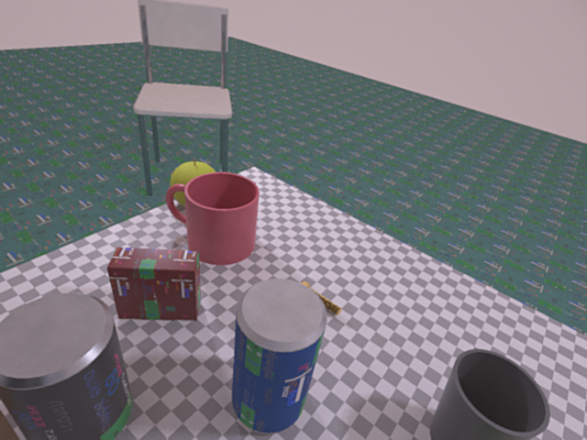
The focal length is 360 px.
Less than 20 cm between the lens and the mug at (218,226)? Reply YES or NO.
NO
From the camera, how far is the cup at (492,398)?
roughly 31.1 cm
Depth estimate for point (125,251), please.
roughly 35.5 cm
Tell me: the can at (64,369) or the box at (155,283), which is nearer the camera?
the can
